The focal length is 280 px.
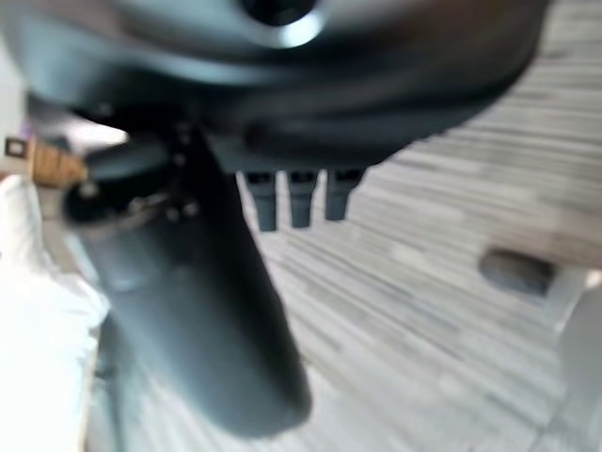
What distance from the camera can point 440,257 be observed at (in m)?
0.628

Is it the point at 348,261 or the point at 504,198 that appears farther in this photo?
the point at 348,261

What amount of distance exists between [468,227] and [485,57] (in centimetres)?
63.1

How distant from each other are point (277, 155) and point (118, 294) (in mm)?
45

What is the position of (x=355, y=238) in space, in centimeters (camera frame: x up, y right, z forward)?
(-0.8, 15.4, 79.4)

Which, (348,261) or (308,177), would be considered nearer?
(308,177)

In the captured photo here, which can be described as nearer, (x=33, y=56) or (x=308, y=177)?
(x=33, y=56)

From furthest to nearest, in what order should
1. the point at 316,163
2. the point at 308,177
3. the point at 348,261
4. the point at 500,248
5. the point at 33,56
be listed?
the point at 348,261 > the point at 500,248 > the point at 308,177 > the point at 316,163 > the point at 33,56

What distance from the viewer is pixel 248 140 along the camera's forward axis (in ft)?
0.206

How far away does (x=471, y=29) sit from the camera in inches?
1.77

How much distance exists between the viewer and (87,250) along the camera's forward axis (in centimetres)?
4.7

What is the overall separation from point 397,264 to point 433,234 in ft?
0.360

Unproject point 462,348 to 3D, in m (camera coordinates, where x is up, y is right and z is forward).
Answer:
(-0.237, 0.340, 0.597)

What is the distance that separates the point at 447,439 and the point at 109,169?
2.668 ft

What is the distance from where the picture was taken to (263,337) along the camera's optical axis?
0.066 metres

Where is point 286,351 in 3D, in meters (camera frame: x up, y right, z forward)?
(-0.030, -0.004, 0.073)

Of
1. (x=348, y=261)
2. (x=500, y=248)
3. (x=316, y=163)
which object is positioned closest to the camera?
(x=316, y=163)

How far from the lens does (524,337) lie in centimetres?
52.6

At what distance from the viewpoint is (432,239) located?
2.099 feet

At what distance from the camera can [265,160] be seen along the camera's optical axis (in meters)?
0.072

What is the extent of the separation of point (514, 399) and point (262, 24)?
72.8 centimetres

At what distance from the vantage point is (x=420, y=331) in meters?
0.656
